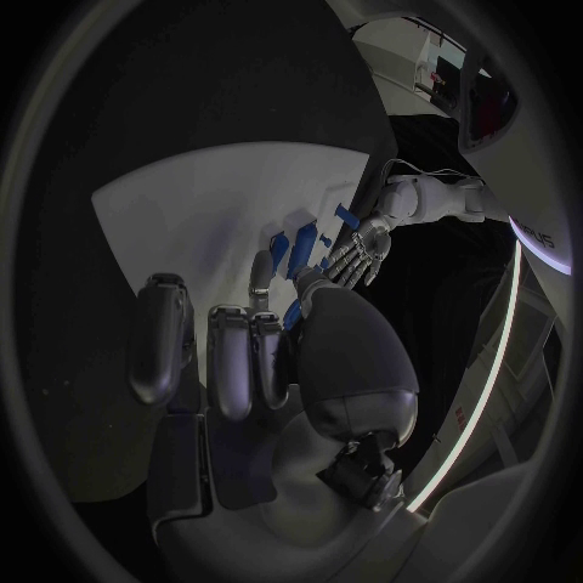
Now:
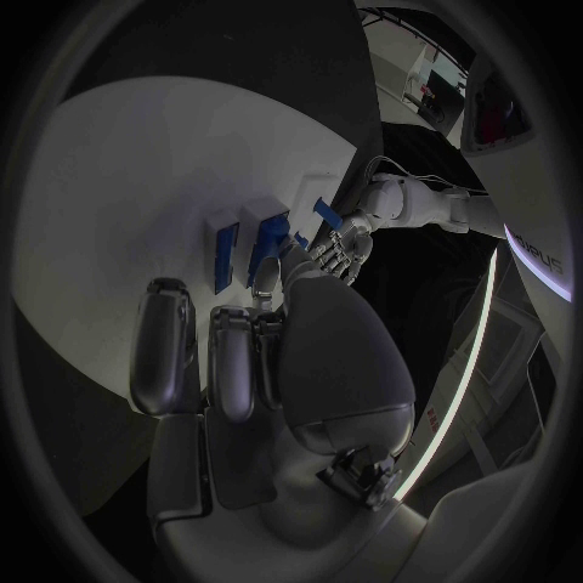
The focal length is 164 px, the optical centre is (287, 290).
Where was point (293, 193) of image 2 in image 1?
[318, 203]
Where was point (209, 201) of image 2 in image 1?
[263, 217]
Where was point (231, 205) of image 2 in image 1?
[276, 219]
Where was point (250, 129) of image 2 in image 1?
[289, 166]
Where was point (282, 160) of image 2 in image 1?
[309, 182]
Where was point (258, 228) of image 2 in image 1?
[296, 235]
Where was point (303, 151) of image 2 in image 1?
[324, 171]
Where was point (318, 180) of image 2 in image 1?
[338, 190]
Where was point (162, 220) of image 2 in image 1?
[235, 231]
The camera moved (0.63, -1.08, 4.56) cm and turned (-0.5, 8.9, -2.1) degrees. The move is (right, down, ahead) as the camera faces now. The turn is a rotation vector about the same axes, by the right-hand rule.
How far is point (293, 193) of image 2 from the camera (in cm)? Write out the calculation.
Match in image 1: (318, 203)
Lens distortion: too large to triangulate
Estimated depth ≈ 15.2 cm
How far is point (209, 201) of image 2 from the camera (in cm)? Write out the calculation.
Match in image 1: (263, 217)
Lens distortion: too large to triangulate
Estimated depth ≈ 8.2 cm
